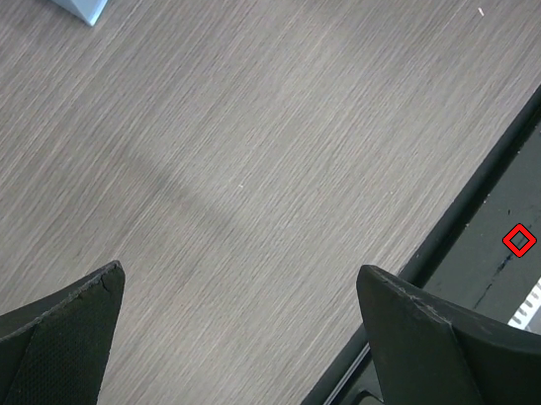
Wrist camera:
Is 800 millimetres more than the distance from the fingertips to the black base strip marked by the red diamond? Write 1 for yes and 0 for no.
1
